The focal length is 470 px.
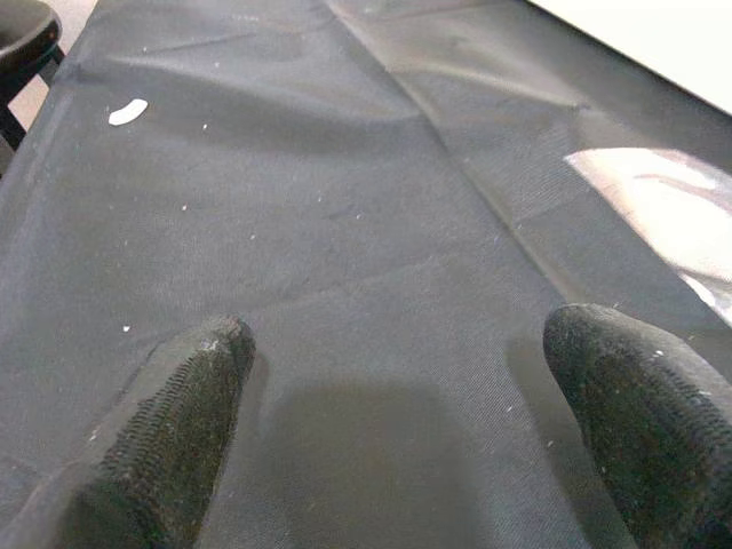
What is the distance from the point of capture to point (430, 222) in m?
0.165

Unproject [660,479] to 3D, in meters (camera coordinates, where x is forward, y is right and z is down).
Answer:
(0.066, 0.042, 0.029)

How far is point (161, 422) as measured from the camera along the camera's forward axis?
67 millimetres

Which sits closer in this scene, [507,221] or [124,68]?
[507,221]

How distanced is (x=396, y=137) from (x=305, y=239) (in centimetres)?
6.6

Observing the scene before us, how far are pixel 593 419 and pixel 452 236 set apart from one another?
3.40 inches

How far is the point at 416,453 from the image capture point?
0.110m

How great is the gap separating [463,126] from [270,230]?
9.5cm

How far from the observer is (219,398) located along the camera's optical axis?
0.276 ft

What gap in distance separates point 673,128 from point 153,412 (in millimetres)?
218

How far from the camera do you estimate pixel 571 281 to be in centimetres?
14.4

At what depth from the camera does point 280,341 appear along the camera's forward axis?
134 millimetres

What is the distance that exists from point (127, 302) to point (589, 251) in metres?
0.149

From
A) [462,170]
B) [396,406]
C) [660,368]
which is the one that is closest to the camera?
[660,368]

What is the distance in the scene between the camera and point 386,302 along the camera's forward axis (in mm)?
142

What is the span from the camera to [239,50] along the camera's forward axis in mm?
258

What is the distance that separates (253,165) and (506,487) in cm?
15.1

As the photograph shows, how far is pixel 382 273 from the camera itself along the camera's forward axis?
0.490 feet

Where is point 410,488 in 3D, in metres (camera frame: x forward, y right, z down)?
(0.104, 0.009, 0.048)

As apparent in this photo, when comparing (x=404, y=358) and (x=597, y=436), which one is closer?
(x=597, y=436)

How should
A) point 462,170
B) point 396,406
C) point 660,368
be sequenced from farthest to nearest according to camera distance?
1. point 462,170
2. point 396,406
3. point 660,368

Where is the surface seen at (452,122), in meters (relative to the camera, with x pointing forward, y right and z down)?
(0.199, 0.036, -0.065)
